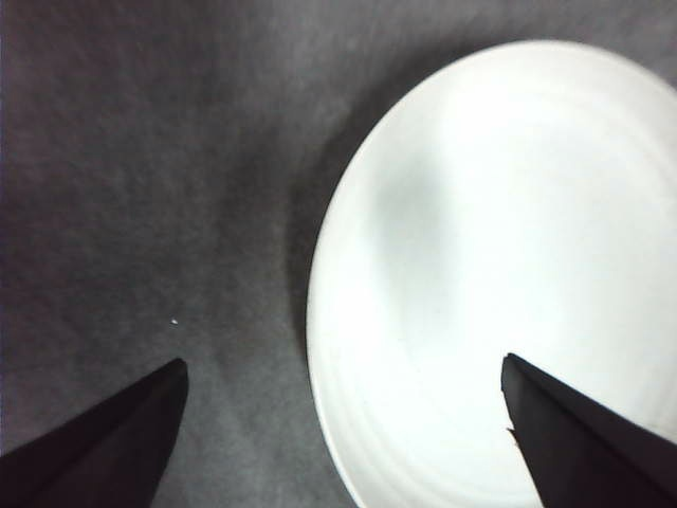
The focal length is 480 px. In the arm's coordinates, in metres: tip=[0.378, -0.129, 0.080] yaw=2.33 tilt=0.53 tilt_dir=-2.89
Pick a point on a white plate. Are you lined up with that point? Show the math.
White plate: at (497, 265)
Going straight down, the gripper lands at: (322, 356)
Error right in the image ≈ 0.076 m
Error up in the image ≈ 0.031 m
Image right, in the arm's axes = (cos(yaw), sin(yaw)) = (cos(2.33), sin(2.33)) = (-0.688, 0.725)
Image up, in the arm's axes = (-sin(yaw), cos(yaw)) = (-0.725, -0.688)
Move = error right * image right + error up * image up = 0.076 * (-0.688, 0.725) + 0.031 * (-0.725, -0.688) = (-0.075, 0.034) m
New position = tip + move = (0.378, -0.129) + (-0.075, 0.034) = (0.303, -0.095) m
Length of the move = sqrt((-0.075)^2 + 0.034^2) = 0.082 m
Lined up (within 0.02 m)? 0.082 >= 0.02, so no
